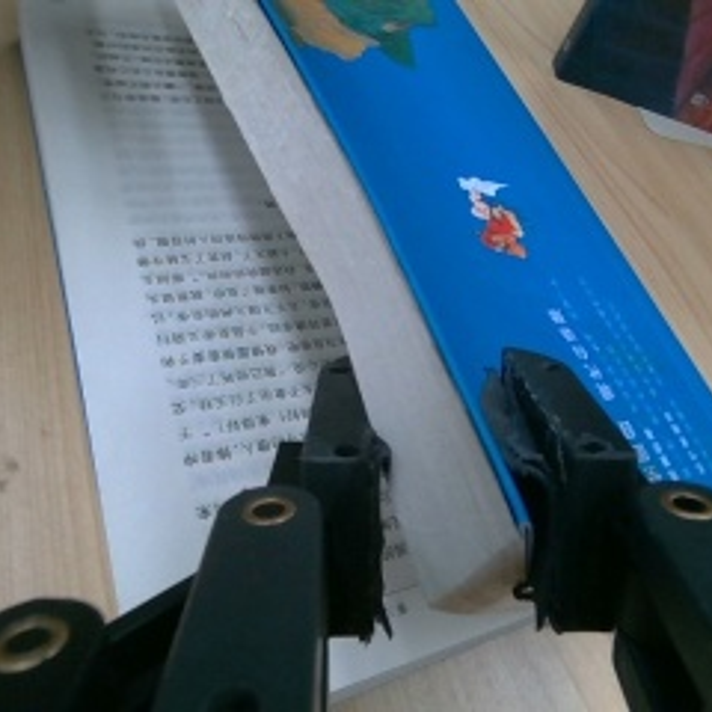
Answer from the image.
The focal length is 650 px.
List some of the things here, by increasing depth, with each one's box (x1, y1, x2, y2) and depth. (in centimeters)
open white book: [21, 0, 528, 697], 16.8 cm
black object: [552, 0, 691, 116], 30.4 cm

